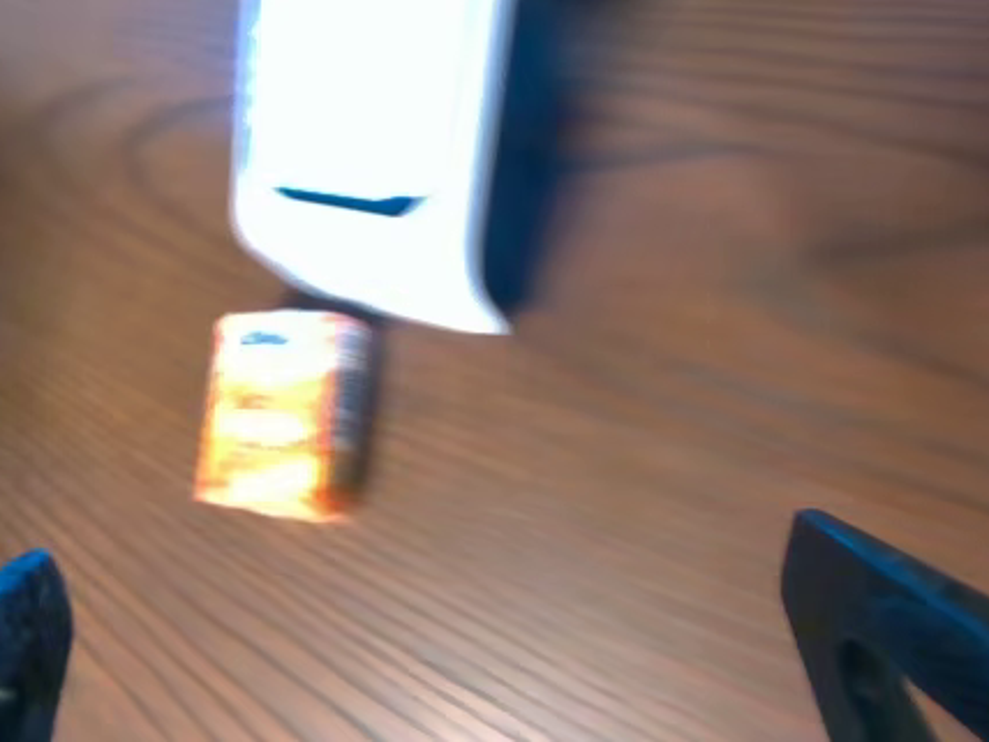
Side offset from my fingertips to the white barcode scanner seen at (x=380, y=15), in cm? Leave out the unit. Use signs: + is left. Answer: 0.7
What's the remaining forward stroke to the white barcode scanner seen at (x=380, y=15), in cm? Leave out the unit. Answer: 15.6
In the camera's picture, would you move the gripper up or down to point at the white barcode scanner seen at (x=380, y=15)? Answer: up
